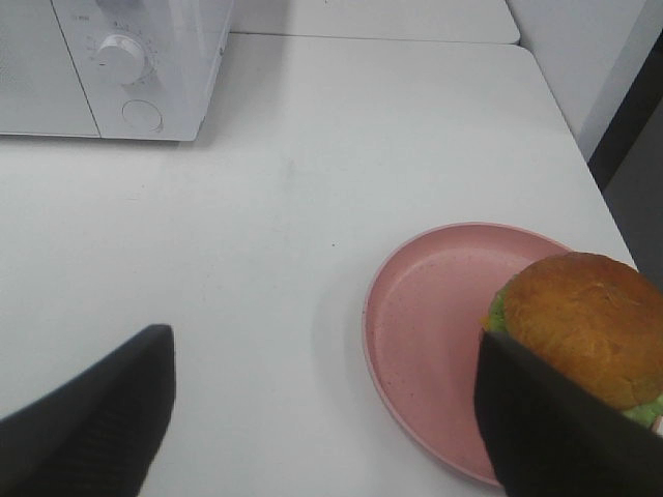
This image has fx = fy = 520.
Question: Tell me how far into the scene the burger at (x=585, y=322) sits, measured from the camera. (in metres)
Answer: 0.300 metres

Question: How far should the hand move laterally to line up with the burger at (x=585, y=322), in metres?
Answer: 0.149 metres right

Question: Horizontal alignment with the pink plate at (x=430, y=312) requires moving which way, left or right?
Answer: right

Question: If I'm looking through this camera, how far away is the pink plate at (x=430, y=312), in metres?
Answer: 0.406 metres

